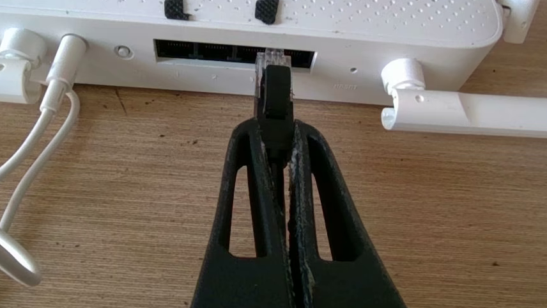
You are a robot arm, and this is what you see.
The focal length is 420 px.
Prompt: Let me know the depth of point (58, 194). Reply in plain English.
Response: Looks like 139 millimeters.

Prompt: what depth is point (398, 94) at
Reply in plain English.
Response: Point (398, 94) sits about 149 millimeters away.

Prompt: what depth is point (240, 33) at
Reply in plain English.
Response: Approximately 143 millimeters.

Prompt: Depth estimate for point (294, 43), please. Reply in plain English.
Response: Point (294, 43) sits about 148 millimeters away.

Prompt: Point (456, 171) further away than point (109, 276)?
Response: Yep

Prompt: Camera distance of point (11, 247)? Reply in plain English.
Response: Roughly 110 millimeters.

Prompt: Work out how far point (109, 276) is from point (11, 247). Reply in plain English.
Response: Straight line: 30 millimeters.

